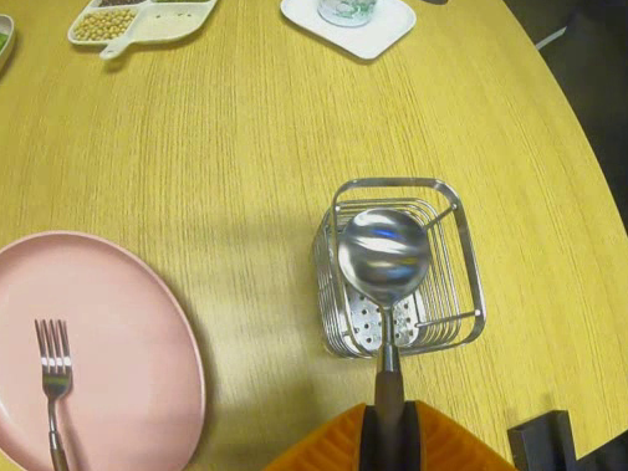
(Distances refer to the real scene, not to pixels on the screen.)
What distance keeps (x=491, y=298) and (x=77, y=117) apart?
0.400 m

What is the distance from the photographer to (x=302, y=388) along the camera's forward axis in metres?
0.252

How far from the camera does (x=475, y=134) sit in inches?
14.08

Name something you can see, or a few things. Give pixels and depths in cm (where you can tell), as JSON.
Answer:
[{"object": "square wire cutlery holder", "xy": [461, 266]}, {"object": "steel fork", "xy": [56, 384]}, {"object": "shiny metal spoon", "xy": [384, 257]}, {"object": "round pink plate", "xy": [138, 372], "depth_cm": 23.0}]

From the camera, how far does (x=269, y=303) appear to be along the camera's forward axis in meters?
0.271

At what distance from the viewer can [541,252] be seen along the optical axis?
0.319 meters

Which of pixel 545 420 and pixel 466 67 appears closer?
pixel 545 420

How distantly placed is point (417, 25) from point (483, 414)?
1.569 ft

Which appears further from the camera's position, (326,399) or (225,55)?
(225,55)

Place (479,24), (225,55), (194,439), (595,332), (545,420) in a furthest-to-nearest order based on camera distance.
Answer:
(479,24)
(225,55)
(595,332)
(545,420)
(194,439)

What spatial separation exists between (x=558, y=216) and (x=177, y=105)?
376mm

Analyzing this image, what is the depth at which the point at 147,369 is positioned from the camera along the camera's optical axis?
0.761 ft

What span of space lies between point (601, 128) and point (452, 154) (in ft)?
1.298

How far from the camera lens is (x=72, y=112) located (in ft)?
0.971

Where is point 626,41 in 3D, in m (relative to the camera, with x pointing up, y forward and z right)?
(0.360, 0.404, 0.458)

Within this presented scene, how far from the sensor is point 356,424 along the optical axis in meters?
0.119

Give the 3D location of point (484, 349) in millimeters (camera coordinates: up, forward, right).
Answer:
(-103, 279, 129)

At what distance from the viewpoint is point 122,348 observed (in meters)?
0.234
